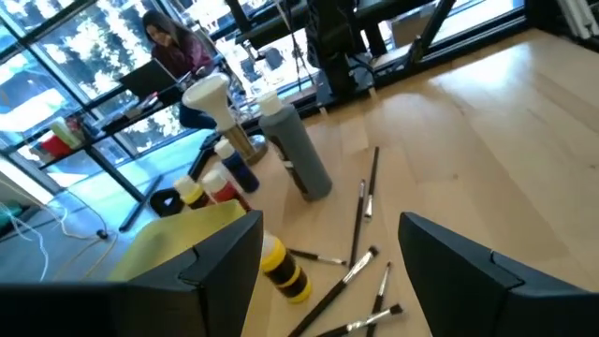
Input: which one closer to camera, the tall grey bottle seen at <299, 153> or the standing yellow bottle seen at <284, 268>?
[1] the tall grey bottle [2] the standing yellow bottle
Output: [2]
Input: Report the depth value at the spot at pixel <137, 156>.
[1] 4.047 m [2] 2.392 m
Output: [1]
Input: I'd like to know how much farther the spot at pixel <443, 117> is than the spot at pixel <555, 241> from where the camera is.
[1] 0.899 m [2] 0.198 m [3] 0.093 m [4] 0.422 m
Output: [2]
